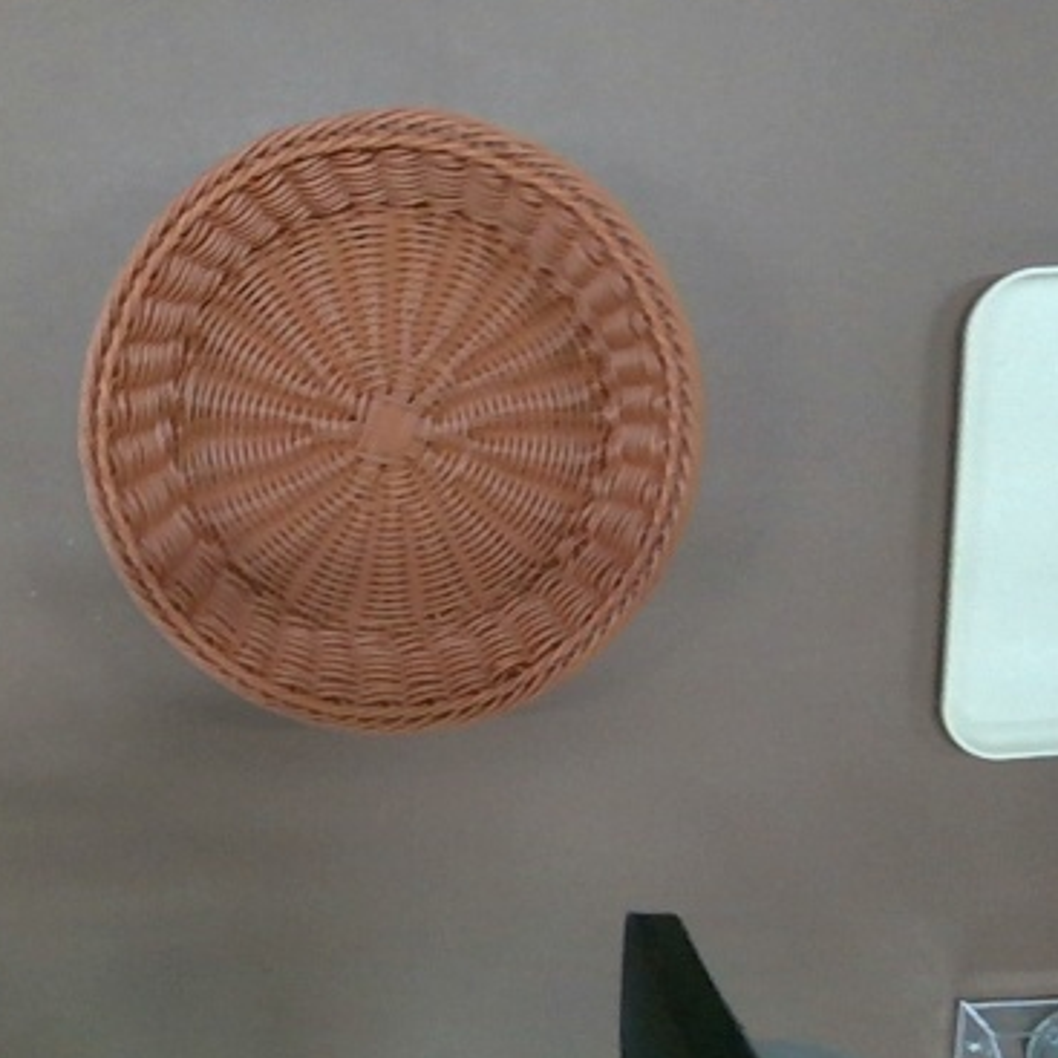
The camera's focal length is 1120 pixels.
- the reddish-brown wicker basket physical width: 29.2 cm.
